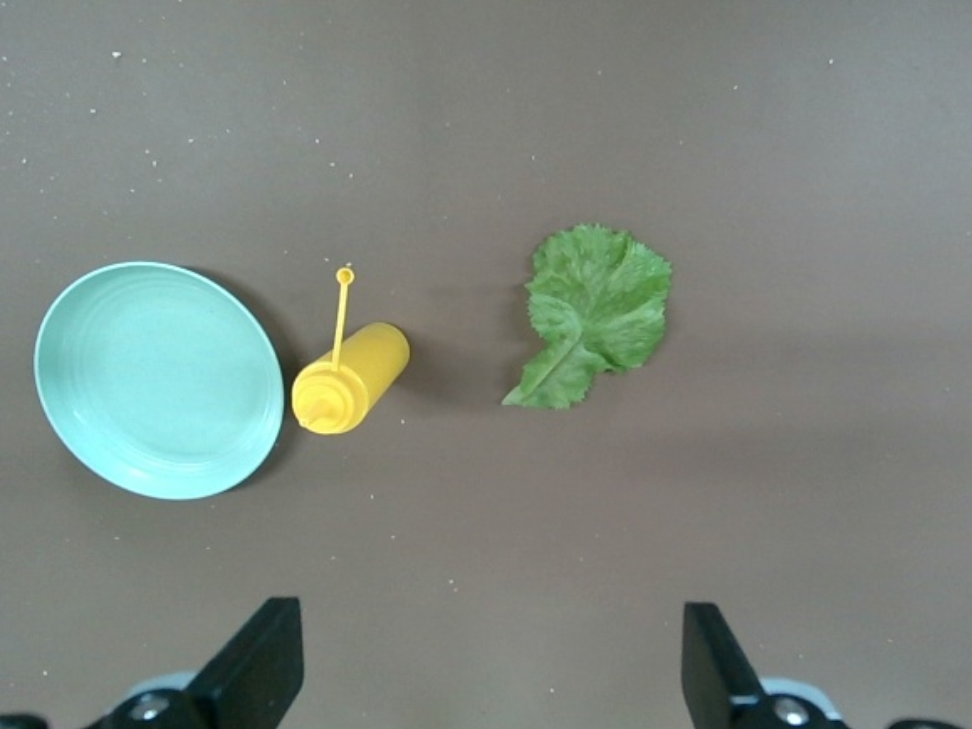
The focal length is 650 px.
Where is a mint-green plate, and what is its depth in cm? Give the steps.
Pixel: (155, 368)
Endpoints: (37, 380), (281, 380)
Size in pixels = 281 - 37 = 244 px
Actual size: about 19.5 cm
Depth = focal length * actual size / size in pixels = 650 * 19.5 / 244 = 51.9 cm
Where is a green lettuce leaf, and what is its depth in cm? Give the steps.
Pixel: (598, 286)
Endpoints: (576, 401), (612, 231)
Size in pixels = sqrt((612 - 576)^2 + (401 - 231)^2) = 174 px
Actual size: about 14.1 cm
Depth = focal length * actual size / size in pixels = 650 * 14.1 / 174 = 52.7 cm
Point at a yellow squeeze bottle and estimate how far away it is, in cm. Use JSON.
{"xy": [338, 390], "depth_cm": 39.1}
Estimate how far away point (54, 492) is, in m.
0.570
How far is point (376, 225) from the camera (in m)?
0.512
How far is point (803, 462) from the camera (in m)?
0.566
